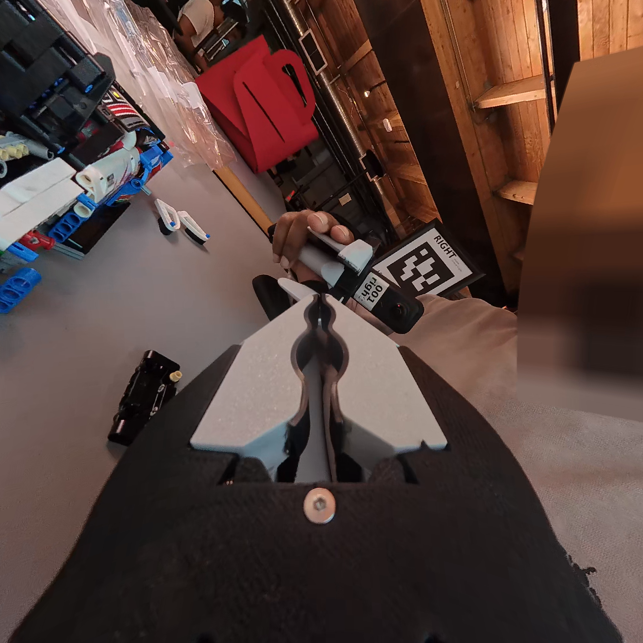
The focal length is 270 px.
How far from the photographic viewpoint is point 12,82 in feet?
0.39

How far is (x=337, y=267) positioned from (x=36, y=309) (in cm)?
22.1

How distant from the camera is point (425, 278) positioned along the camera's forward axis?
33.57 inches

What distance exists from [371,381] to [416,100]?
4.39m

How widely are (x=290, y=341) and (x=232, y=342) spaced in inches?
7.26

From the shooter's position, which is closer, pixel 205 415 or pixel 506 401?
pixel 205 415

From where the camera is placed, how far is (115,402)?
0.451 feet

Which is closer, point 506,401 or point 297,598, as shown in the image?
point 297,598

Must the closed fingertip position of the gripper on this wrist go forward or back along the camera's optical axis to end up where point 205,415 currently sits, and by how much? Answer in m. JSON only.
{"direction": "back", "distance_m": 0.081}

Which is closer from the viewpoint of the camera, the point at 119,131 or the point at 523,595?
the point at 523,595

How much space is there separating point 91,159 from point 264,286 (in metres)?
0.26

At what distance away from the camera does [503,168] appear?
3858mm

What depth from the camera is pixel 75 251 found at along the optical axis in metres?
0.15

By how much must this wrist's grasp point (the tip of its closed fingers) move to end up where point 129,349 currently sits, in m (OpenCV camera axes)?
(-0.116, 0.031, 0.009)

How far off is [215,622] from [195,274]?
0.919ft

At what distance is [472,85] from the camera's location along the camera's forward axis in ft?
10.81

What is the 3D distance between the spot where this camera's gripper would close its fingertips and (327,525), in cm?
11.6

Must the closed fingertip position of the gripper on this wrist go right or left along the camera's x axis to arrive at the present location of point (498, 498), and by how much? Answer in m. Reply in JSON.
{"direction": "right", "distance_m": 0.036}

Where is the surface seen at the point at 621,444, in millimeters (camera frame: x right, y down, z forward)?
(235, 97, 212)

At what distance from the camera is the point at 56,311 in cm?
13.9

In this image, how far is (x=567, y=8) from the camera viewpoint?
1.92 m

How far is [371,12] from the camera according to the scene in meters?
2.87

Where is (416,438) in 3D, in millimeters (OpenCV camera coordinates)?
(23, 29, 66)

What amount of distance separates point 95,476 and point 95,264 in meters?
0.13

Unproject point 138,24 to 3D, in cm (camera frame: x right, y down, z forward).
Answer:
(-27.8, -45.2, 41.1)

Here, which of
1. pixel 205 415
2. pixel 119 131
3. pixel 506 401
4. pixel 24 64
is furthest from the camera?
pixel 506 401

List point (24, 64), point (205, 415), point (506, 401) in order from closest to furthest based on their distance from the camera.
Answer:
point (205, 415)
point (24, 64)
point (506, 401)
